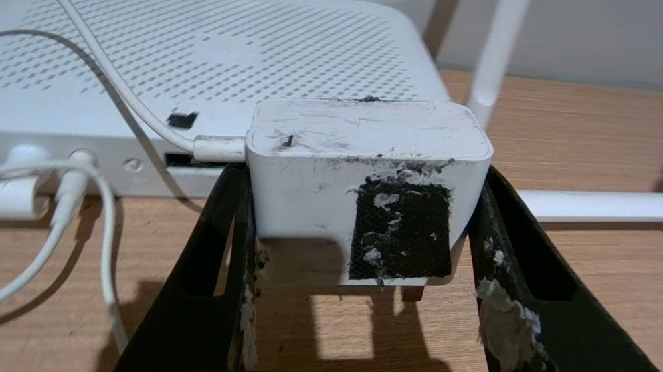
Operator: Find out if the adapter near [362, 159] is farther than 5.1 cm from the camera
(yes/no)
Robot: yes
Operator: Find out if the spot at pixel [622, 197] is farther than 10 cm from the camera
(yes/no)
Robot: yes
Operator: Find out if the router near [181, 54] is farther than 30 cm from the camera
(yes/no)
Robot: no
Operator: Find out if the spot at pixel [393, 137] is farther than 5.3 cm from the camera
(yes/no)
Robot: yes
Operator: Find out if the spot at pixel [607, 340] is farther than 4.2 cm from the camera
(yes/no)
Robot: yes
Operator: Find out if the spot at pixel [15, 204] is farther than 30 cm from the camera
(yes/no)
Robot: no
